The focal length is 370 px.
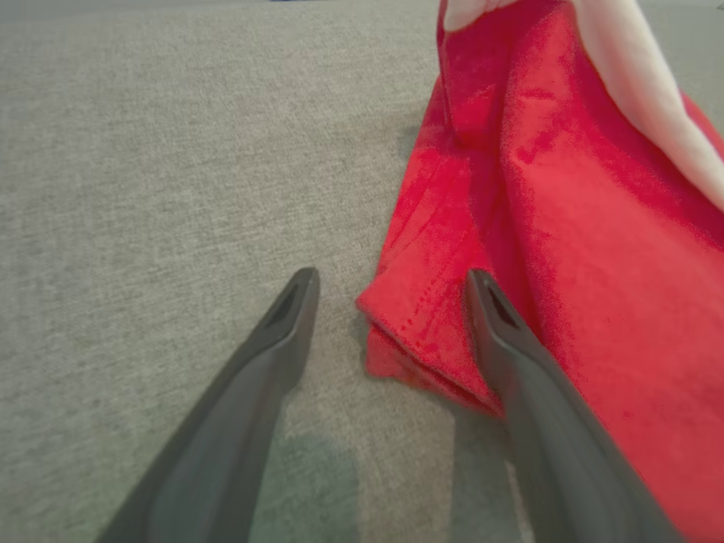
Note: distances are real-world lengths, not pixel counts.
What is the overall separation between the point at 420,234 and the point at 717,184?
9.5cm

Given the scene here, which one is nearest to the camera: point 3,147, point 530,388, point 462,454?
point 530,388

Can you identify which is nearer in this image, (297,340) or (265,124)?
(297,340)

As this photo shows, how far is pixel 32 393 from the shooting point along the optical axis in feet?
0.286

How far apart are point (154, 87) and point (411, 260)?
0.124m

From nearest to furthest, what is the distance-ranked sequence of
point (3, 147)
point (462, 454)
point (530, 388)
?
point (530, 388)
point (462, 454)
point (3, 147)

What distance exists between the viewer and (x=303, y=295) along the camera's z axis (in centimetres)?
9.1

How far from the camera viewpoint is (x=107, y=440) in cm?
8.5

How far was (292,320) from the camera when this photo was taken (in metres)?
0.083

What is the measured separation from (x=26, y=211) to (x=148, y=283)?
46 mm

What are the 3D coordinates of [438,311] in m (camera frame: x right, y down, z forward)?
(0.021, 0.011, 0.100)

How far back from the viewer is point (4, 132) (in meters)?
0.123

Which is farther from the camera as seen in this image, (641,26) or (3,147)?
(3,147)

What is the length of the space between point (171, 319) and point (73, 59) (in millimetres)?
133

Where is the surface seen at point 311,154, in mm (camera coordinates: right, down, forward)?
(-18, -43, 134)

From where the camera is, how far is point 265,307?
104 mm

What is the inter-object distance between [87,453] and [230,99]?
0.125 metres

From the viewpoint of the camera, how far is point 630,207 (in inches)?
4.23

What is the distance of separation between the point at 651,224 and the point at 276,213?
119mm

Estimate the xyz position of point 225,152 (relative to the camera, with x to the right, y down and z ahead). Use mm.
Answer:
(-48, -42, 129)

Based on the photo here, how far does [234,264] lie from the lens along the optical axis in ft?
0.357

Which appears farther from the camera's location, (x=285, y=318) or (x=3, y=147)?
(x=3, y=147)

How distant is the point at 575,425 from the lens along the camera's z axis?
6.2 cm
